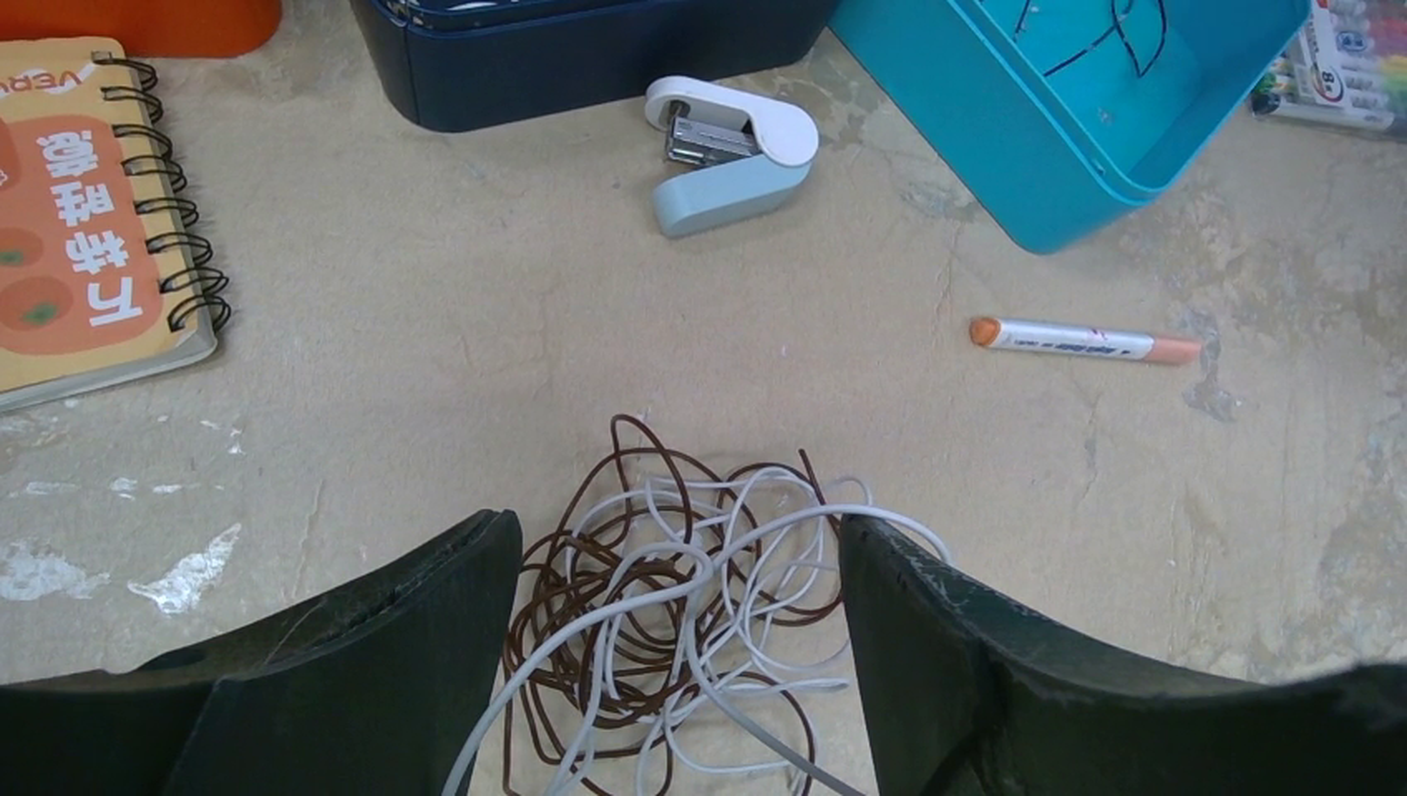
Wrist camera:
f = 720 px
(1) In the real world, how wide is the stapler at [745, 136] (inches)?
Solution: The stapler at [745, 136]: about 2.3 in.
(2) Quick one: depth of the orange tray at [193, 32] (inches)?
Solution: It's about 9.0 in away.
(3) Which one is farther, camera-wise: the stapler at [745, 136] or the navy tray at [481, 67]?
Solution: The stapler is more distant.
